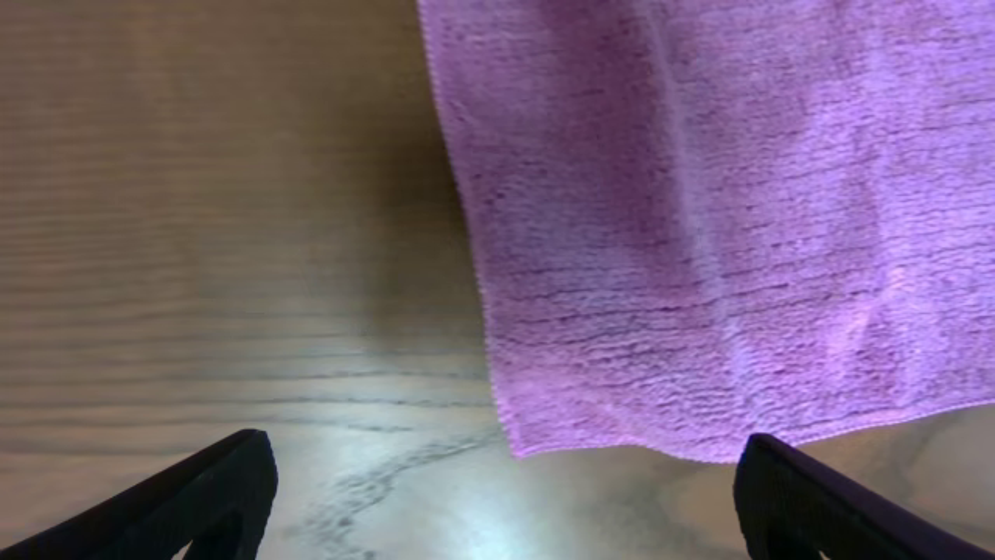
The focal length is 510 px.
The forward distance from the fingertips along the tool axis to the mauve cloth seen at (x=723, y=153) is 10.8 centimetres.
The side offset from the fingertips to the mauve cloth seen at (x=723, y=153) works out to 7.9 centimetres right.
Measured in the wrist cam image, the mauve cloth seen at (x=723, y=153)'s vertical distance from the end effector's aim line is 3.5 centimetres up.
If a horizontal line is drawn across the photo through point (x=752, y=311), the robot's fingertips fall below it.
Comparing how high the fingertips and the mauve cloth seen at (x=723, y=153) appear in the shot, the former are lower.
